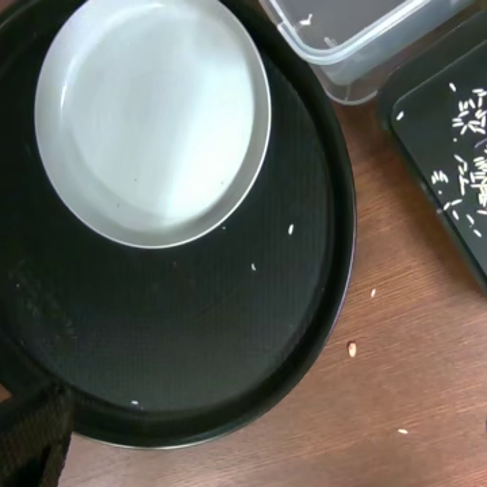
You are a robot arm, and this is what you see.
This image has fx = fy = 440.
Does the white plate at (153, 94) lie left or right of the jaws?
left
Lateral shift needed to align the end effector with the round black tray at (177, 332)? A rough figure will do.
80 mm to the left
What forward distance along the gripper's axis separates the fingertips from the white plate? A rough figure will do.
270 mm
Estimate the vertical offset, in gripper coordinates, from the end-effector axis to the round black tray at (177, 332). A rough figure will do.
138 mm down
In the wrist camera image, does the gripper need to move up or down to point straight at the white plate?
up
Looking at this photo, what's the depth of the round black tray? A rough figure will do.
347 mm
